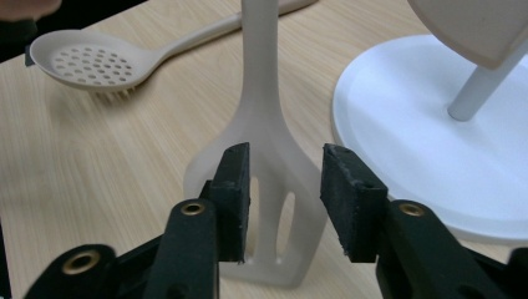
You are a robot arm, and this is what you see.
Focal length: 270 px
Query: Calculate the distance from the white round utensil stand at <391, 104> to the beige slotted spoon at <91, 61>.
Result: 299 millimetres
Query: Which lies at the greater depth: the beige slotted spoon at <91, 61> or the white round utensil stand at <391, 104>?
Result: the beige slotted spoon
